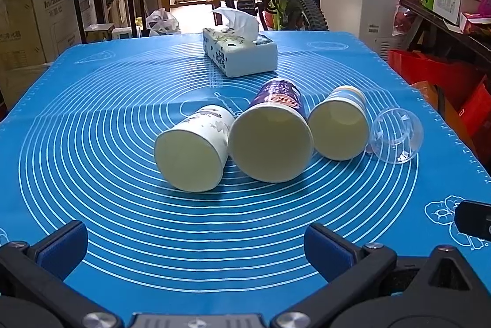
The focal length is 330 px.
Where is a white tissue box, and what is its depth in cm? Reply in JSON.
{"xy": [237, 56], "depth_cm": 49.8}
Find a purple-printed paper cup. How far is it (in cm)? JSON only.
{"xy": [269, 138], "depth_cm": 29.9}
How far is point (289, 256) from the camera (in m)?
0.250
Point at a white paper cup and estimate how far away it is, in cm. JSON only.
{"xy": [188, 153], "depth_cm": 29.7}
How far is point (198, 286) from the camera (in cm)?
23.5
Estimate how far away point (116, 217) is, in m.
0.297
